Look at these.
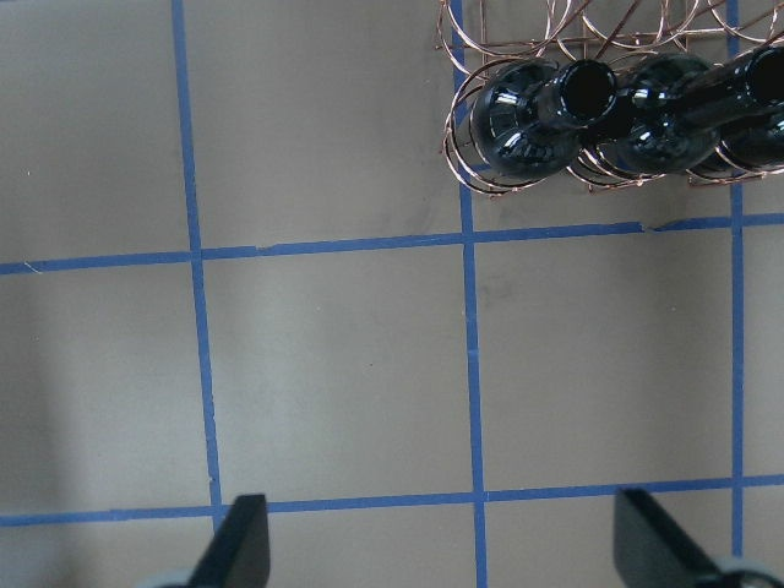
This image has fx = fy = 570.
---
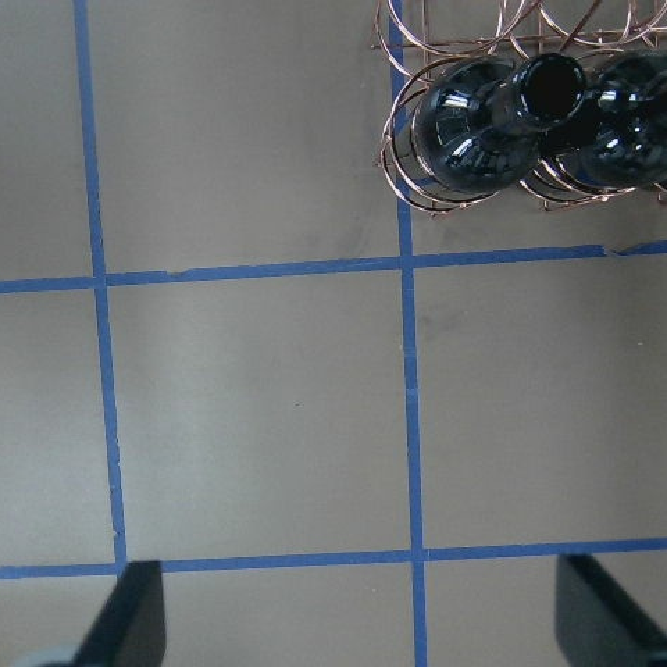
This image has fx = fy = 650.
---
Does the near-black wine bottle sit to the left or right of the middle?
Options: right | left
right
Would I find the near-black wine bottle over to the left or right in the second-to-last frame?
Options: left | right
right
